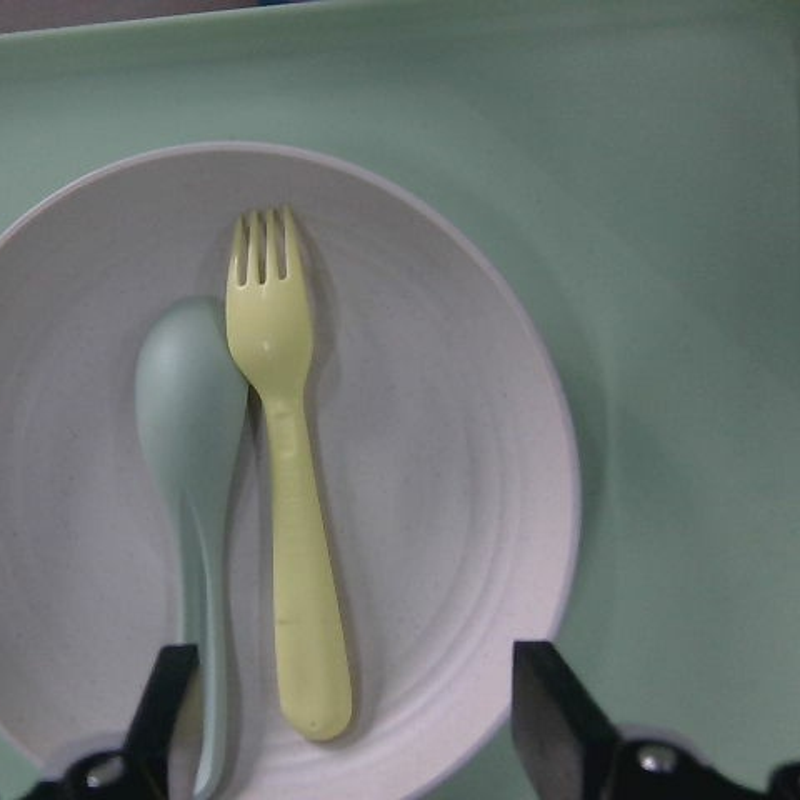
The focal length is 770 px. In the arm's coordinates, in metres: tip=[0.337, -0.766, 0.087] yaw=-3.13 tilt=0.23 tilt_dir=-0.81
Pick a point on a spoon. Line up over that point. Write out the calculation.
Spoon: at (190, 390)
Spot straight below the gripper: (378, 609)
Gap right in the picture ≈ -0.051 m
Gap up in the picture ≈ 0.067 m
Picture right, in the arm's axes = (cos(yaw), sin(yaw)) = (cos(-3.13), sin(-3.13)) = (-1.000, -0.012)
Picture up, in the arm's axes = (-sin(yaw), cos(yaw)) = (0.012, -1.000)
Move = gap right × picture right + gap up × picture up = -0.051 × (-1.000, -0.012) + 0.067 × (0.012, -1.000) = (0.052, -0.066) m
Target = tip + move = (0.337, -0.766) + (0.052, -0.066) = (0.389, -0.832) m
Distance to move = √(0.052² + (-0.066)²) = 0.084 m
Lined up already (within 0.02 m)? 0.084 ≥ 0.02, so no
